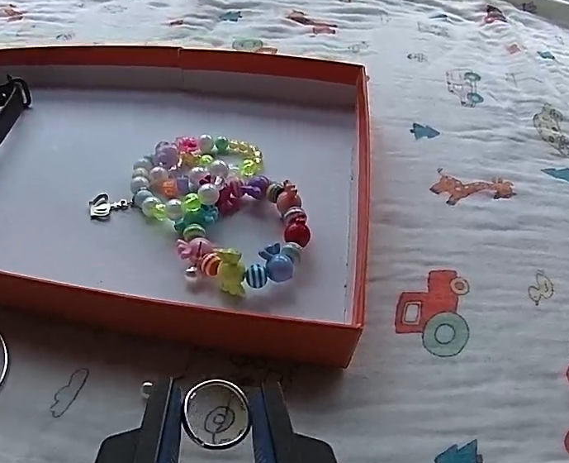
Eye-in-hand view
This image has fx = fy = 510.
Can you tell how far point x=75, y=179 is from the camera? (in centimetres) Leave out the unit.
25.6

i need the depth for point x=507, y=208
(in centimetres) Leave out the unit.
26.3

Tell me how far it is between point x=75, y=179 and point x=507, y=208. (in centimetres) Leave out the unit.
23.6

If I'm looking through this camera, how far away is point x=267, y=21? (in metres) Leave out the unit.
0.394

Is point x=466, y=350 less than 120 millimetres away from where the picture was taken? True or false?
false

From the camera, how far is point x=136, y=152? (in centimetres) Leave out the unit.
27.3

